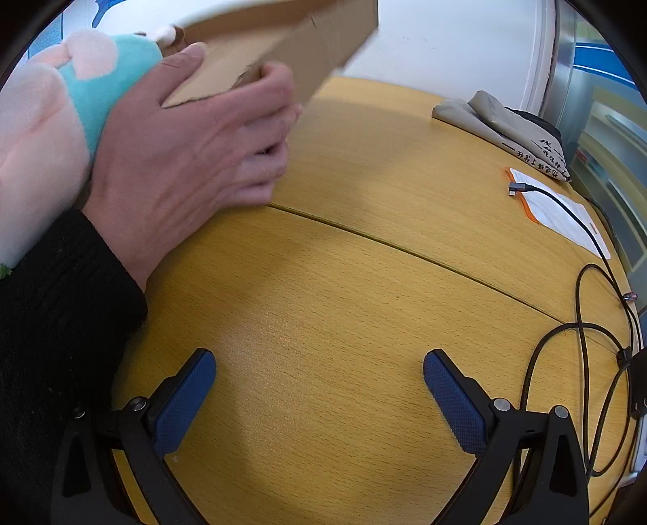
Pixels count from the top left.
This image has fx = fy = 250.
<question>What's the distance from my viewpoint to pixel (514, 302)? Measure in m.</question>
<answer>Estimated at 0.129 metres.</answer>
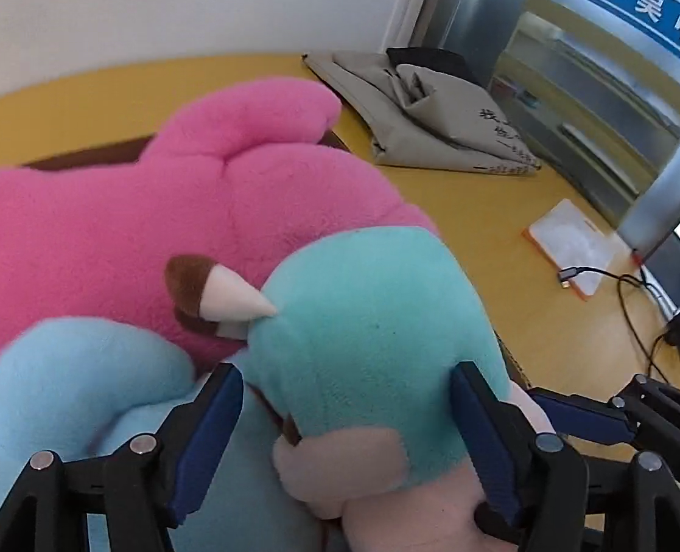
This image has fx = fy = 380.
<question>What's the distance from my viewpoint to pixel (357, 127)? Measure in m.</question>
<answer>Estimated at 0.488 metres.</answer>
